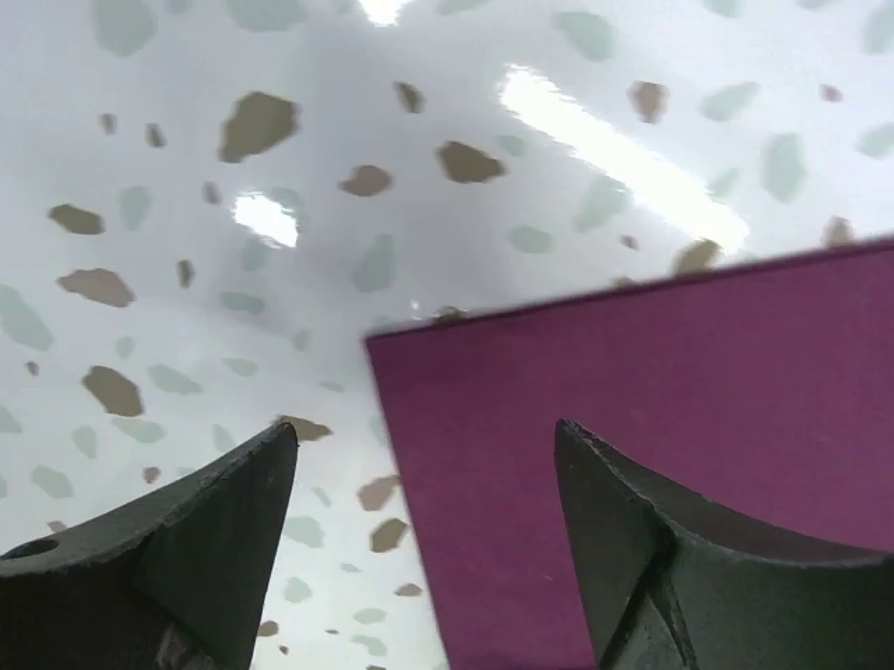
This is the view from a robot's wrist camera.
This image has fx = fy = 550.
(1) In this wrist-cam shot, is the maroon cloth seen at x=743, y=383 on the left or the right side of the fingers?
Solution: right
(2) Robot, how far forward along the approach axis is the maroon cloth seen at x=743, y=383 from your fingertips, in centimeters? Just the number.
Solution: 4
